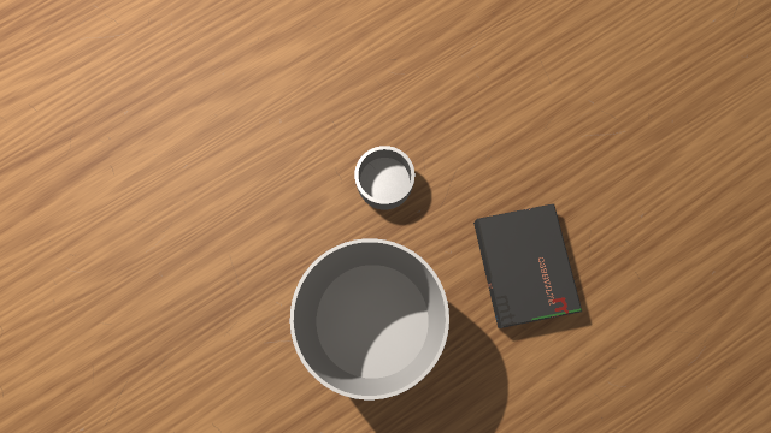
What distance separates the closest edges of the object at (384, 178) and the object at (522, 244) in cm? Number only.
3.7
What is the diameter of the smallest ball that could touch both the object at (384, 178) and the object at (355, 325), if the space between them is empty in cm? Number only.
2.6
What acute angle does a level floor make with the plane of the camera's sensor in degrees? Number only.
11
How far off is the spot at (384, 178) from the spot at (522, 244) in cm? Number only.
8.0
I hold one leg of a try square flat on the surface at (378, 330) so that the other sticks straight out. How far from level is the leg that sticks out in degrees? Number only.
90
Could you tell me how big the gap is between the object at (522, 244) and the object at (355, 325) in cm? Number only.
3.1
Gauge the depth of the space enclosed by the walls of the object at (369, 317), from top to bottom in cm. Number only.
5.4
